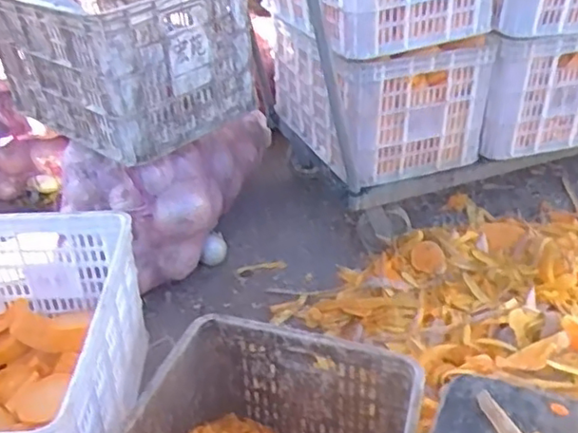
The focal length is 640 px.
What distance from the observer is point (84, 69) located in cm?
111.3

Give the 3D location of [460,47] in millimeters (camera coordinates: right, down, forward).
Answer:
(350, -347, 1301)

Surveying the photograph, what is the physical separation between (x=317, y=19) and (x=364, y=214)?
0.462m

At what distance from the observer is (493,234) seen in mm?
1526

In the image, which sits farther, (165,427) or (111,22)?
(111,22)

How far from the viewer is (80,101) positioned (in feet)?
3.905

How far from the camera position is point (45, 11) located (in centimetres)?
110.7

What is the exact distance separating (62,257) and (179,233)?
0.740 ft

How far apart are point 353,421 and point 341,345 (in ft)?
0.446

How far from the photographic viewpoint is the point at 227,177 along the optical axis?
57.22 inches

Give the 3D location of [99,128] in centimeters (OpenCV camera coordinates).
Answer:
(-35.1, -16.3, 117.9)

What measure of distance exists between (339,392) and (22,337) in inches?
24.35

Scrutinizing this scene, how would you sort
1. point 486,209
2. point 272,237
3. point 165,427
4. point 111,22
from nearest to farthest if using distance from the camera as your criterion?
point 165,427 → point 111,22 → point 272,237 → point 486,209

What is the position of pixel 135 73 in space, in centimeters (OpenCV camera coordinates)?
(-27.5, -25.6, 113.9)

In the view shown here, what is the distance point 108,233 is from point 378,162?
0.581 meters

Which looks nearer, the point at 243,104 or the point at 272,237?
the point at 243,104

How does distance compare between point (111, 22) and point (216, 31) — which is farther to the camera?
point (216, 31)

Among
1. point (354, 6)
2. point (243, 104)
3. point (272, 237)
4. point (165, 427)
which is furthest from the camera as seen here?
point (272, 237)

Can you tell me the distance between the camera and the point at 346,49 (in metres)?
1.238

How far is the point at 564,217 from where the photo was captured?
1598 mm

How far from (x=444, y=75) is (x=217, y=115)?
47.7 cm

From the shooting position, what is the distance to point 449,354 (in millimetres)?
1124

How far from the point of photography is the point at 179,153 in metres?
1.257
